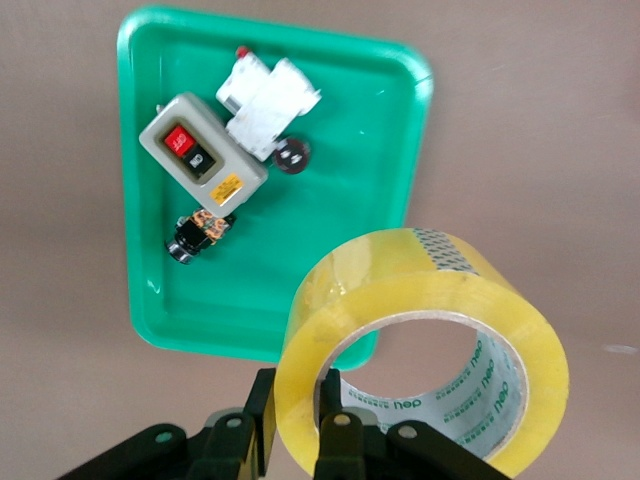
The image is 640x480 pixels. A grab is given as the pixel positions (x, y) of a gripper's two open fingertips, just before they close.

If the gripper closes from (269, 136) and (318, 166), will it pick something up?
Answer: Yes

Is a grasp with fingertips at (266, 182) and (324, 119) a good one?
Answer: No

